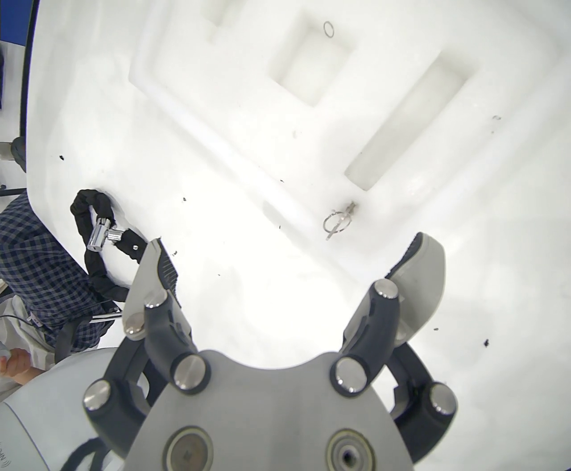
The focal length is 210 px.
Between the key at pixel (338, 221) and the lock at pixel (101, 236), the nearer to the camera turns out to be the key.
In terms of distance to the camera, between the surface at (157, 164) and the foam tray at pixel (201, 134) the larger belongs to the surface at (157, 164).
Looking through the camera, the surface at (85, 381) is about 36 cm away.
